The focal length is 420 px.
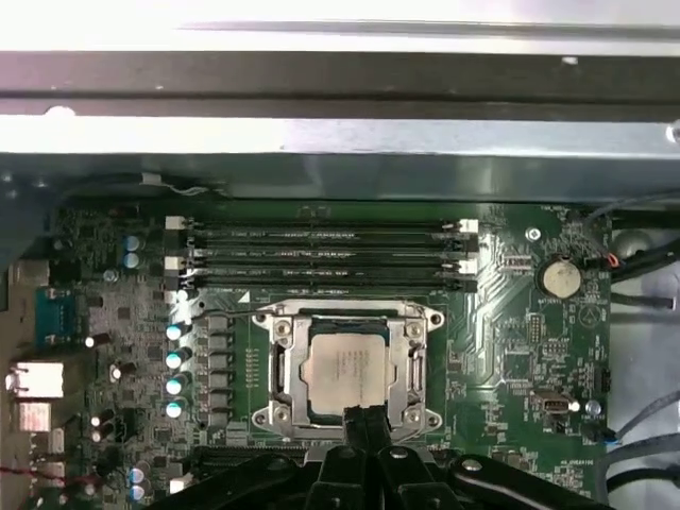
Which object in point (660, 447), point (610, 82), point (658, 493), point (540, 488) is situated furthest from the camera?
point (658, 493)

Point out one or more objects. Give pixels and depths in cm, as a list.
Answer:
- coin battery (560, 278): 22.2 cm
- cpu (342, 367): 22.0 cm
- metal-framed socket (278, 367): 22.4 cm

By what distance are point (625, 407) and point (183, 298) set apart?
0.258 meters

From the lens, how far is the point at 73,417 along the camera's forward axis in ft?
0.723

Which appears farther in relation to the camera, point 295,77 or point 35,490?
point 35,490

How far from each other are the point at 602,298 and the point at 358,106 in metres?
0.213

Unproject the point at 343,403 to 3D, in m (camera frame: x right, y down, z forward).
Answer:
(0.003, 0.075, 0.220)

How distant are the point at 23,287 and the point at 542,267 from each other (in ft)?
0.873

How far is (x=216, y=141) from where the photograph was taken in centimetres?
7.7

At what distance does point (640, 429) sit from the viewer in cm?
24.0

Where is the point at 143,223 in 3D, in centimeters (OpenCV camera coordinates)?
(-10.5, -1.9, 22.6)

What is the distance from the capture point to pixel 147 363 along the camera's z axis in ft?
0.748

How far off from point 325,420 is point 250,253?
97 millimetres

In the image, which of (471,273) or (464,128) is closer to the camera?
(464,128)

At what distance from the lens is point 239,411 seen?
22.8cm

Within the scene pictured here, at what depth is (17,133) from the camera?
77mm

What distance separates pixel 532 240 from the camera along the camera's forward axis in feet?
0.741

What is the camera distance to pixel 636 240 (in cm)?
24.2
